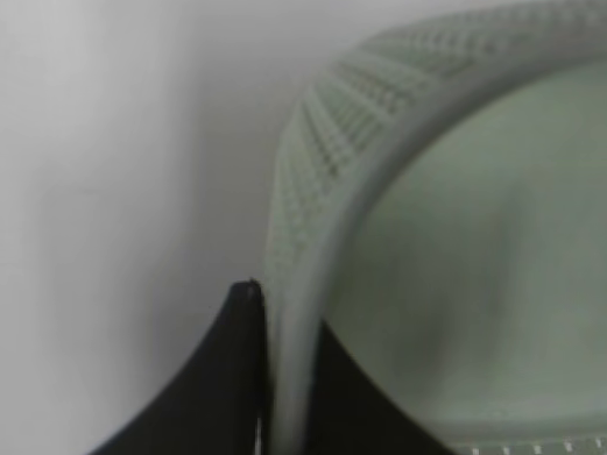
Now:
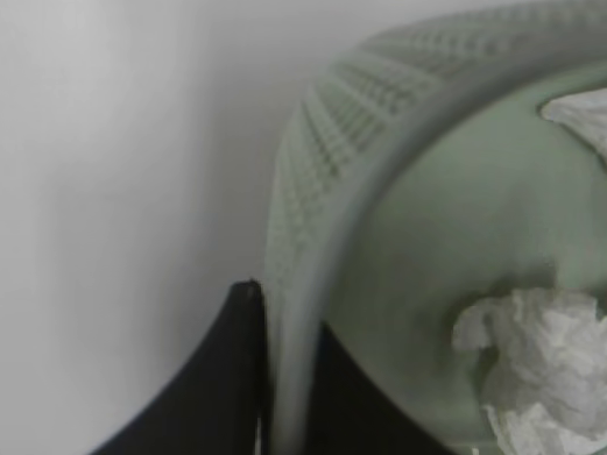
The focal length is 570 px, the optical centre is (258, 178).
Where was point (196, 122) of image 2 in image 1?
[175, 115]
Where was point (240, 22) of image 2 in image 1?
[220, 15]
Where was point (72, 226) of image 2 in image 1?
[48, 219]
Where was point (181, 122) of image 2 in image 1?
[159, 115]
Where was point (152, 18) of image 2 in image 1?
[130, 8]
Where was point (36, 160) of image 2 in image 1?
[11, 151]
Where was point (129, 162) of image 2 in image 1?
[107, 154]
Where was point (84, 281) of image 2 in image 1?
[60, 274]
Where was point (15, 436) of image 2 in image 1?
out of view
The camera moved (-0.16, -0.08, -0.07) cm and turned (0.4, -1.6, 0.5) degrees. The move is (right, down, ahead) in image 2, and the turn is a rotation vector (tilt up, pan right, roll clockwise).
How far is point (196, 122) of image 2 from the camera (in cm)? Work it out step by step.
Same point in image 1: (175, 115)
Lens distortion: small
Corrected for the turn = (175, 115) rotated by (-0.4, 1.6, -0.5) degrees = (191, 120)
Parallax in x = 191 - 196 = -5 px, too small to triangulate
Depth ~ 19.2 cm
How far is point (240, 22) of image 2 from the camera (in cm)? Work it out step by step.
Same point in image 1: (220, 15)
Lens distortion: small
Corrected for the turn = (220, 15) rotated by (-0.4, 1.6, -0.5) degrees = (235, 20)
Parallax in x = 235 - 240 = -5 px, too small to triangulate
Depth ~ 18.3 cm
